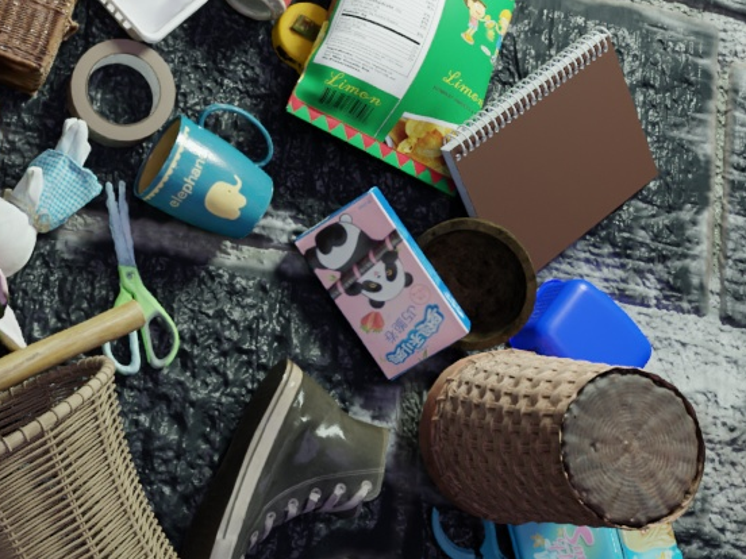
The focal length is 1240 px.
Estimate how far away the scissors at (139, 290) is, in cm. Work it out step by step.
Edges: (124, 181), (137, 372)
Physical span across the line of sight ~ 16.9 cm
Apparent span = sqrt((137 - 124)**2 + (372 - 181)**2) = 191 px
Depth = focal length * physical span / apparent span = 1240 * 16.9 / 191 = 109.7 cm
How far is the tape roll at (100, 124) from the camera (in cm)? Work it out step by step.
Edges: (122, 38), (122, 147)
Physical span across the line of sight ~ 9.8 cm
Apparent span = 147 - 38 = 109 px
Depth = focal length * physical span / apparent span = 1240 * 9.8 / 109 = 111.5 cm
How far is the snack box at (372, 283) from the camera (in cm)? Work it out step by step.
Edges: (334, 211), (433, 354)
Physical span across the line of sight ~ 15.6 cm
Apparent span = sqrt((433 - 334)**2 + (354 - 211)**2) = 174 px
Depth = focal length * physical span / apparent span = 1240 * 15.6 / 174 = 111.2 cm
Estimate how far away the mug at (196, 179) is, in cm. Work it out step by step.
Edges: (135, 184), (274, 185)
Physical span across the line of sight ~ 12.1 cm
Apparent span = sqrt((274 - 135)**2 + (185 - 184)**2) = 139 px
Depth = focal length * physical span / apparent span = 1240 * 12.1 / 139 = 107.9 cm
